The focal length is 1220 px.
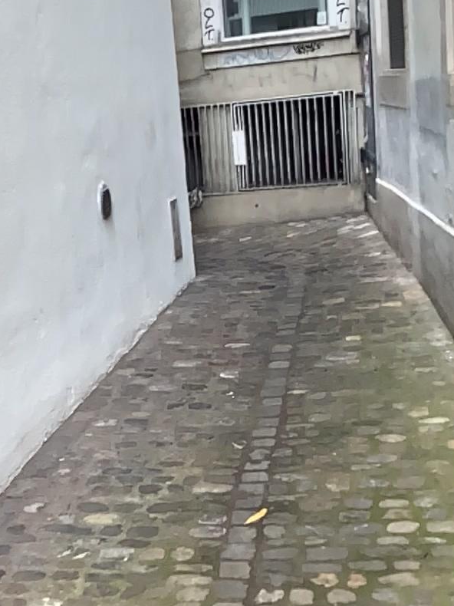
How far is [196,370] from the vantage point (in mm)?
4919

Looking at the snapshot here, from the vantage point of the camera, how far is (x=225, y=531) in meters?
3.50

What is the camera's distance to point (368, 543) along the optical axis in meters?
3.35

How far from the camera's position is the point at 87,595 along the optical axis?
3172 millimetres

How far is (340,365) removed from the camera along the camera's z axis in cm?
482
